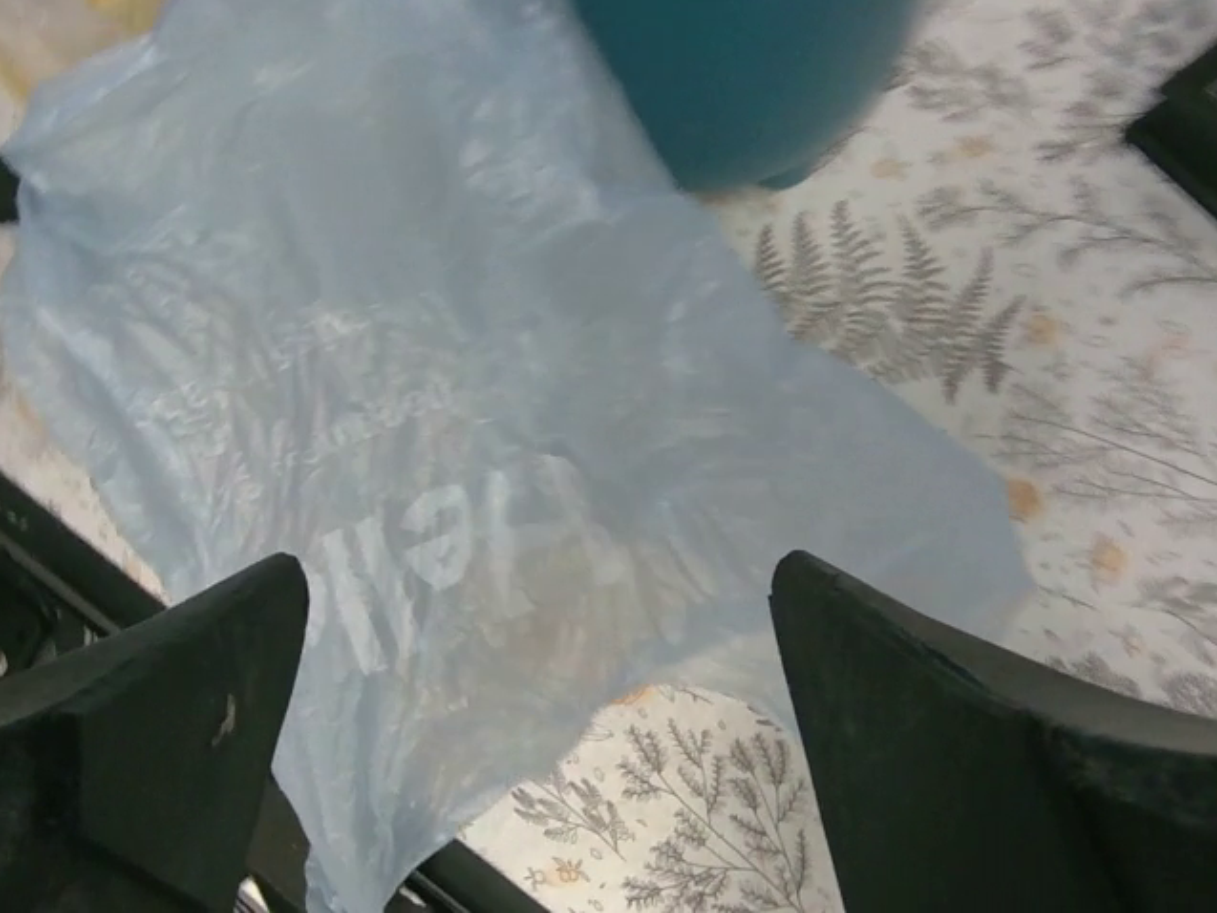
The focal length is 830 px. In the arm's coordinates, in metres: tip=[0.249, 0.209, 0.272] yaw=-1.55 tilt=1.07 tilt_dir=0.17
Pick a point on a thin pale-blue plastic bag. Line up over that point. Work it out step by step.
Thin pale-blue plastic bag: at (402, 350)
Where the gripper would land: (685, 593)
Offset right in the picture ≈ -0.073 m
Offset up in the picture ≈ 0.078 m
Picture right, in the arm's axes = (cos(yaw), sin(yaw)) = (cos(-1.55), sin(-1.55)) = (0.021, -1.000)
Picture up, in the arm's axes = (-sin(yaw), cos(yaw)) = (1.000, 0.021)
Move = offset right · picture right + offset up · picture up = -0.073 · (0.021, -1.000) + 0.078 · (1.000, 0.021) = (0.076, 0.075) m
New position = tip + move = (0.249, 0.209) + (0.076, 0.075) = (0.325, 0.284) m
Length of the move = √(0.076² + 0.075²) = 0.107 m
Lined up to begin with (within 0.02 m)? 0.107 ≥ 0.02, so no
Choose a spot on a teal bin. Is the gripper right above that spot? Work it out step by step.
Teal bin: at (751, 73)
Where the gripper would land: (685, 593)
Offset right in the picture ≈ 0.044 m
Offset up in the picture ≈ 0.182 m
Picture right, in the arm's axes = (cos(yaw), sin(yaw)) = (cos(-1.55), sin(-1.55)) = (0.021, -1.000)
Picture up, in the arm's axes = (-sin(yaw), cos(yaw)) = (1.000, 0.021)
Move = offset right · picture right + offset up · picture up = 0.044 · (0.021, -1.000) + 0.182 · (1.000, 0.021) = (0.183, -0.040) m
New position = tip + move = (0.249, 0.209) + (0.183, -0.040) = (0.432, 0.169) m
Length of the move = √(0.183² + (-0.040)²) = 0.187 m
Lined up (within 0.02 m)? 0.187 ≥ 0.02, so no
